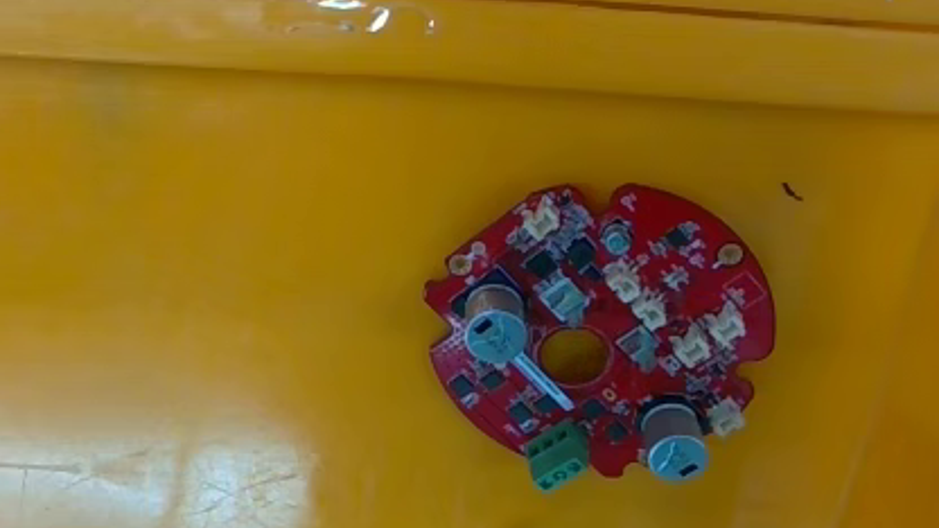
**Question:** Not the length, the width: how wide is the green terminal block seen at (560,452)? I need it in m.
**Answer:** 0.019 m

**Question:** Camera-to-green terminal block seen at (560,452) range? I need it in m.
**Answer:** 0.252 m

